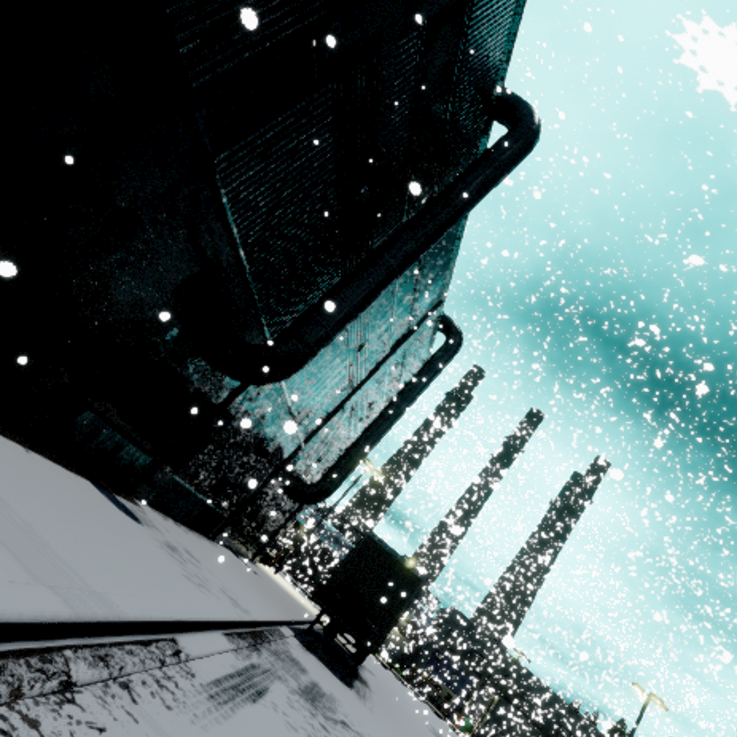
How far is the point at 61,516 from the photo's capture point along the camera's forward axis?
21.7 feet

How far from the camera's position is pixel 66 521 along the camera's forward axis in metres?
6.60

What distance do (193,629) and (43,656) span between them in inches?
155

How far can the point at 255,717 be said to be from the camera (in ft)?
21.4

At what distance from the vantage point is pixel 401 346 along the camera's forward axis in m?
24.4

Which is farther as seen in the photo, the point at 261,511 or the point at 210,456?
the point at 261,511

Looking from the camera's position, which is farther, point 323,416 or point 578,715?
point 578,715

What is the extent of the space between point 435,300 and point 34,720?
22.9 meters

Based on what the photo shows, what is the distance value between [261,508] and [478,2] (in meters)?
20.3

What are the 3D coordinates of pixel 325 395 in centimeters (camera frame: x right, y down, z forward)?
(-159, 110, 2076)

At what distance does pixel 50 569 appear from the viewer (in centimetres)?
476

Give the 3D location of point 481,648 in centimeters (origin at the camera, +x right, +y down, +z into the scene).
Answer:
(1431, 3487, 6159)

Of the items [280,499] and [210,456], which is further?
[280,499]

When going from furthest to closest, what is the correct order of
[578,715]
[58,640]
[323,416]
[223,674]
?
1. [578,715]
2. [323,416]
3. [223,674]
4. [58,640]

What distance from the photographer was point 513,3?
13088 mm

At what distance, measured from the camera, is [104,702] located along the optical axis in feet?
13.3

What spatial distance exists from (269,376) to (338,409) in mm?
11137

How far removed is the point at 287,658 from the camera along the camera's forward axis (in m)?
12.1

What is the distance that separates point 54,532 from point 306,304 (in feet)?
31.6

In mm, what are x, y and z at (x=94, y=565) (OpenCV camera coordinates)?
(-2905, 2138, 5846)

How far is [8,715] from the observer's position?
316cm

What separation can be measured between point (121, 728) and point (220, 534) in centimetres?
1745

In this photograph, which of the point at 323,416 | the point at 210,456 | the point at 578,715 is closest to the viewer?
the point at 210,456
